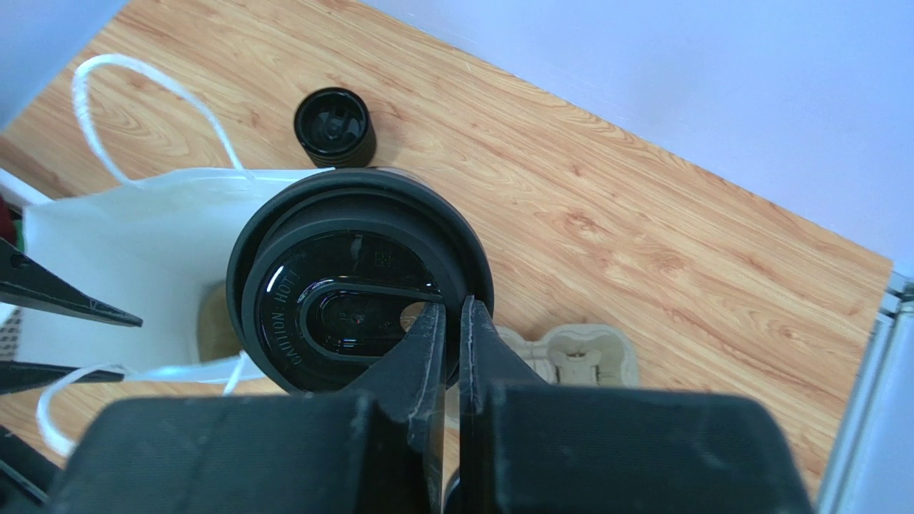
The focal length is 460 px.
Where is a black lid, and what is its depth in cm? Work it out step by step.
Pixel: (334, 130)
Edges: (294, 127), (372, 127)
Size in the image = 372 − 294 = 78 px
Real size ≈ 9.2 cm
Depth = focal length × real size ÷ size in the image = 460 × 9.2 ÷ 78 = 54.3 cm
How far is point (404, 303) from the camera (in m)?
0.15
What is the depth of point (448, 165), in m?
0.61
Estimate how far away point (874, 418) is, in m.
0.53
